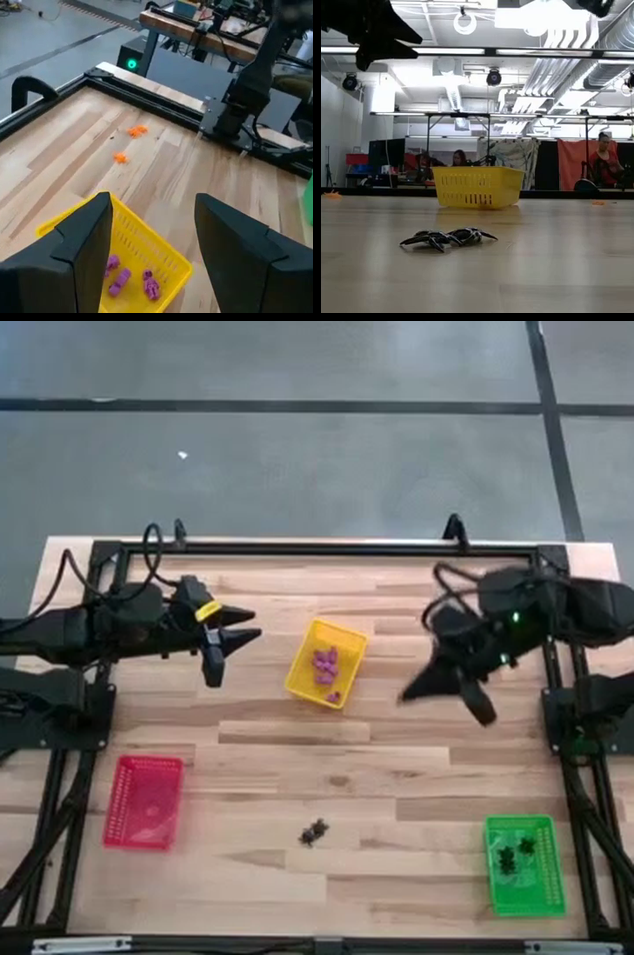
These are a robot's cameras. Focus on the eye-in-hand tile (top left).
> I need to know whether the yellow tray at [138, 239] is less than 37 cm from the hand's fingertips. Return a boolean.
true
